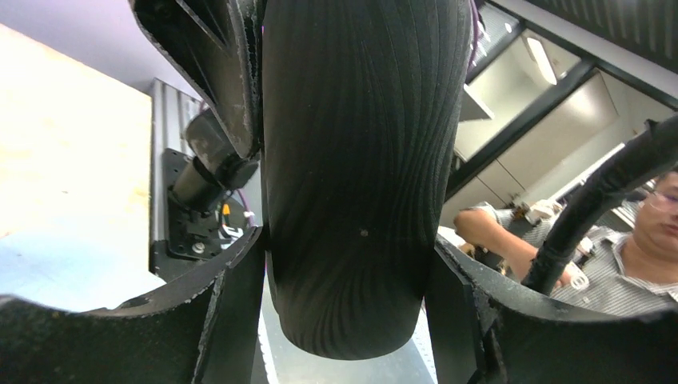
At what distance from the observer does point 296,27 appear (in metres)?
0.083

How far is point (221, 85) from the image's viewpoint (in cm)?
13.1

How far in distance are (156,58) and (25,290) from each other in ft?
1.618

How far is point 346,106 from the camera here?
0.087m

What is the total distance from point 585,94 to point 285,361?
3.349 meters

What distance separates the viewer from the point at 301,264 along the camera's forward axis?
11.1 cm

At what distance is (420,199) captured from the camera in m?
0.101

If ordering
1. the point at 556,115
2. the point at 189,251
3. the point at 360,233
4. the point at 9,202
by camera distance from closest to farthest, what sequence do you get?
the point at 360,233
the point at 9,202
the point at 189,251
the point at 556,115

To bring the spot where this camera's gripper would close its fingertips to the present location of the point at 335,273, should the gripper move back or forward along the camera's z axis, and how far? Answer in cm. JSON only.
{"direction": "back", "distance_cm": 4.1}

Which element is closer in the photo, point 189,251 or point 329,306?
point 329,306

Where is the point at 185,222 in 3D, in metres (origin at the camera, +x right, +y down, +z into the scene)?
(-0.199, 0.037, 0.429)

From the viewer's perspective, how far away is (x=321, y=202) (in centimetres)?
9.9

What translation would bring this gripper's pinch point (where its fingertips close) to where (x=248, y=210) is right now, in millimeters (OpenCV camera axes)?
(-150, 10, 390)

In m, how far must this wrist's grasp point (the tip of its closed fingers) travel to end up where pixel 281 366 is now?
0.305

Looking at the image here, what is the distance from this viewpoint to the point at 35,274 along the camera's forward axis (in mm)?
282

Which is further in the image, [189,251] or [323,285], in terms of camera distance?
[189,251]

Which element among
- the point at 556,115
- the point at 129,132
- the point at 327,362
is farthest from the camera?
the point at 556,115

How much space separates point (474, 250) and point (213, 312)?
86.0cm

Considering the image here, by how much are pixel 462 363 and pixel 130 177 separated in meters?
0.450

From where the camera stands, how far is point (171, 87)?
0.637m

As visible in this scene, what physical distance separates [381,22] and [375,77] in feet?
0.041

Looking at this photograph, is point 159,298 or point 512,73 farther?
point 512,73

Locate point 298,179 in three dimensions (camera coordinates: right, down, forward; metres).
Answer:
(-0.013, -0.004, 0.098)

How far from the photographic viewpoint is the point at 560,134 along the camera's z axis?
3.025 m

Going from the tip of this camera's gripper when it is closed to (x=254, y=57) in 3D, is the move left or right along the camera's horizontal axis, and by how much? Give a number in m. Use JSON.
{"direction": "left", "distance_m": 0.030}

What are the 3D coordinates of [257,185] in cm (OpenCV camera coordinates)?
(-15.4, -1.2, 60.9)
